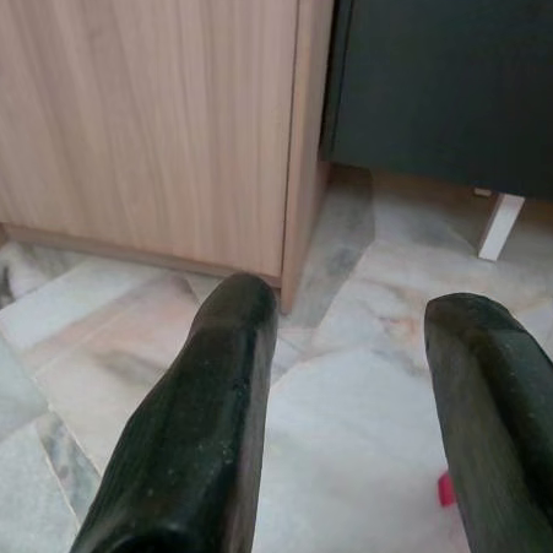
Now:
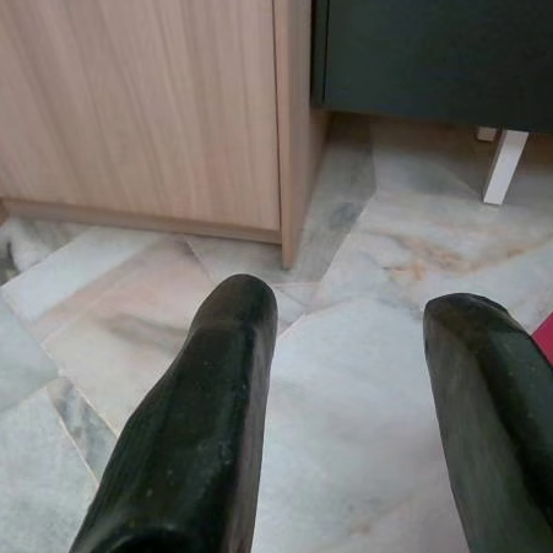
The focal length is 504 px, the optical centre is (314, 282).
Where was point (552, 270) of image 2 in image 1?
[543, 330]
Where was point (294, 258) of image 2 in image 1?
[293, 303]
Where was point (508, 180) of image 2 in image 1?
[504, 237]
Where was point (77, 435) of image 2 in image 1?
[63, 476]
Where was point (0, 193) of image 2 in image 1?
[3, 219]
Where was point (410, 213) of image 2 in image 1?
[407, 264]
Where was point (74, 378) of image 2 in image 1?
[63, 414]
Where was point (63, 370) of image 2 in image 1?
[52, 406]
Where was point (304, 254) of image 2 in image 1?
[302, 299]
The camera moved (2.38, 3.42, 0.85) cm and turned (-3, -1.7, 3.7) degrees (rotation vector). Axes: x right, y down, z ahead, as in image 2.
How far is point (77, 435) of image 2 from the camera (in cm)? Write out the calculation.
Match in image 1: (63, 476)
Lens distortion: small
Corrected for the turn = (63, 476) rotated by (3, 1.7, -3.7) degrees = (98, 459)
Parallax in y = 459 - 435 = 24 px
Pixels from centre = 459 - 282 = 177 px
Depth = (focal length * move down - pixels from centre * move ahead) / parallax = (504 * 3.42 - 177 * 0.85) / 24 = (1723.68 - 150.45) / 24 = 1573.23 / 24 = 65.6 cm
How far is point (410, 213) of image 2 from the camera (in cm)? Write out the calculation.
Match in image 1: (407, 264)
Lens distortion: small
Corrected for the turn = (407, 264) rotated by (3, 1.7, -3.7) degrees = (421, 231)
Parallax in y = 231 - 213 = 18 px
Pixels from centre = 231 - 282 = -51 px
Depth = (focal length * move down - pixels from centre * move ahead) / parallax = (504 * 3.42 - (-51) * 0.85) / 18 = (1723.68 - (-43.35)) / 18 = 1767.03 / 18 = 98.2 cm
